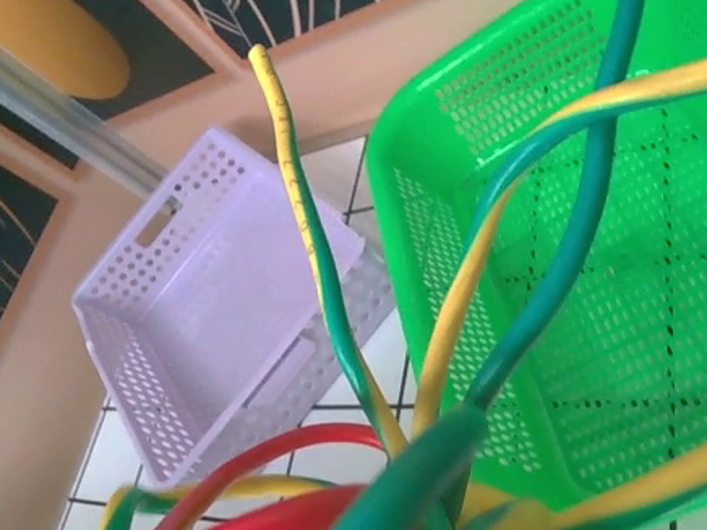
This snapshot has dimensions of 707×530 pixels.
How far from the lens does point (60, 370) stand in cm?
78.4

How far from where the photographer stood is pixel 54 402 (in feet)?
2.525

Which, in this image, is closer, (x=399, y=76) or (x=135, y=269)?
(x=399, y=76)

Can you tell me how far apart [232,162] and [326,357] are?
1.066 ft

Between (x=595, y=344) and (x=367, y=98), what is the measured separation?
390 millimetres

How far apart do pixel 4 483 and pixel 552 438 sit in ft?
2.016

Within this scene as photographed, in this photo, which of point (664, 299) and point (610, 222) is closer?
point (664, 299)

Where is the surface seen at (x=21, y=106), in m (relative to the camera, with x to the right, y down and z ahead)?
(-0.391, -0.187, 0.786)

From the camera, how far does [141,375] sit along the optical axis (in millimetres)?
648

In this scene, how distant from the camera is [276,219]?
0.708 metres

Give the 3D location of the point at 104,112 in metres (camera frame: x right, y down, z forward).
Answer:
(-0.310, -0.190, 0.825)

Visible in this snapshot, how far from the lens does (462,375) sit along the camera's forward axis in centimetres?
39.0

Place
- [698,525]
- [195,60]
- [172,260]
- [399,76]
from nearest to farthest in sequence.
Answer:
1. [698,525]
2. [399,76]
3. [195,60]
4. [172,260]

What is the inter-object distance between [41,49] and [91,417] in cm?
41.7

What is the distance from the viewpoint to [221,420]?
1.580 ft

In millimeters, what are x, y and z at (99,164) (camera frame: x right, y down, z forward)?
(-329, -130, 859)

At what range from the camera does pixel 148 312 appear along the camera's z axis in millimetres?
760

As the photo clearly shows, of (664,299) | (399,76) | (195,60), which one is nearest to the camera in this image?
(664,299)

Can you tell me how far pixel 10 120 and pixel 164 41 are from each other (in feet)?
0.790

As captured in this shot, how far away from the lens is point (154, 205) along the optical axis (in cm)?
72.9

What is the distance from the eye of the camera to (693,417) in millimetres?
359

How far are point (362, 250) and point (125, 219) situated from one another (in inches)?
20.34

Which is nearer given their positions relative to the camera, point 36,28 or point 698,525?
point 698,525
